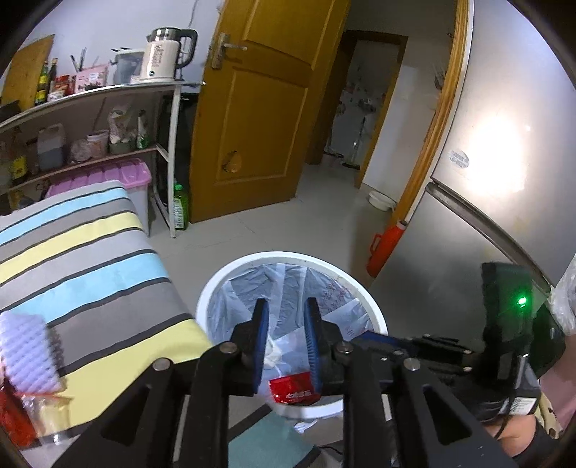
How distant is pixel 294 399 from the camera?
10.30 inches

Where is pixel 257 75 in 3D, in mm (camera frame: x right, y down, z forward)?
(-132, -828, 824)

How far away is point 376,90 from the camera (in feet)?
8.386

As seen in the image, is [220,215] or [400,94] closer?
[220,215]

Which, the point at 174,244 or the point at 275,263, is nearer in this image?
the point at 275,263

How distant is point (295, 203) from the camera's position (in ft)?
5.329

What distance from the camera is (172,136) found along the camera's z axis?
0.709m

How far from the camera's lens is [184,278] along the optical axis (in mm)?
841

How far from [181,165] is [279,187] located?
2.282 feet

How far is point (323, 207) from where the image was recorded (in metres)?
1.697

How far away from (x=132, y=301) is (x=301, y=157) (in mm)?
1461

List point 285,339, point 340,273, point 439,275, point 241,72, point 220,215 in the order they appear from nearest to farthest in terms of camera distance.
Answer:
point 340,273 → point 285,339 → point 439,275 → point 241,72 → point 220,215

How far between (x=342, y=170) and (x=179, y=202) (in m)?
2.551

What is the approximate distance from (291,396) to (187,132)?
1.144m

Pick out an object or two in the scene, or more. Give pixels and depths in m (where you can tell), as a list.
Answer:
- grey fridge (486, 202)
- shelf rack (108, 119)
- white wrapper (277, 351): 0.379 m
- orange door (259, 115): 1.002 m
- striped tablecloth (83, 252)
- red bottle (385, 248): 0.996 m

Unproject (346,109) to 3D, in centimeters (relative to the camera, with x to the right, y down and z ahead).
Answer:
(87.6, -197.1, 263.0)

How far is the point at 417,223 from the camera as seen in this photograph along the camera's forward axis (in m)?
0.509

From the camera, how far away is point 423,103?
1482 millimetres
